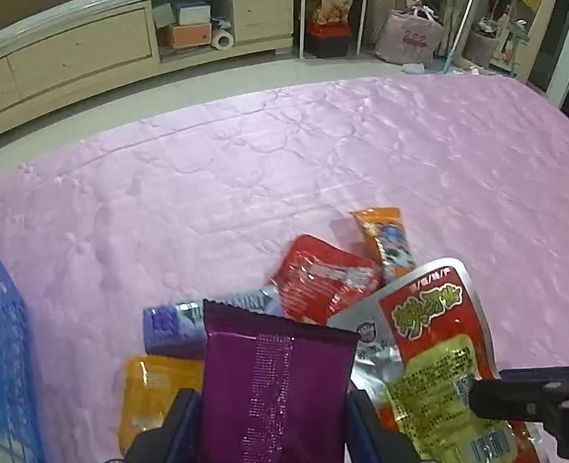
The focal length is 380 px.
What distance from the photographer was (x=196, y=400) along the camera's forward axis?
0.325 feet

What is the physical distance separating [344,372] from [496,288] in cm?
18.1

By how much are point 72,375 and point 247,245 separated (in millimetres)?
139

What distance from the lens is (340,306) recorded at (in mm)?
214

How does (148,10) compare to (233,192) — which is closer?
(233,192)

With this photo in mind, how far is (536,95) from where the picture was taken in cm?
48.8

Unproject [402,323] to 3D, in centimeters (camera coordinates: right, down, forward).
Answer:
(5.8, 4.3, 17.4)

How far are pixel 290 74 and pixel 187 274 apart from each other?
1.35 metres

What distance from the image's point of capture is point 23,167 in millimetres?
325

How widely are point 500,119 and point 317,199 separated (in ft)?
0.97

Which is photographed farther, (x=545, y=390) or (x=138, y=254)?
(x=138, y=254)

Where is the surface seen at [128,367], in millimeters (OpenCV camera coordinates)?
(-82, 69, 176)

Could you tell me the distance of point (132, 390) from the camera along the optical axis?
16.8 centimetres

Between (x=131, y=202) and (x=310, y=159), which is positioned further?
(x=310, y=159)

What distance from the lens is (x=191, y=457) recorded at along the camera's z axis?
0.286 feet

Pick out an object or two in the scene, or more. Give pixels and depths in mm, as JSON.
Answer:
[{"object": "purple snack packet", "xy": [273, 421], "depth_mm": 99}, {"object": "low cabinet", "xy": [91, 49], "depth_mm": 1152}]

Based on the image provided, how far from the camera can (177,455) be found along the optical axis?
0.244 ft

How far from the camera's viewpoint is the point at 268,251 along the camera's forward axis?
0.25 meters
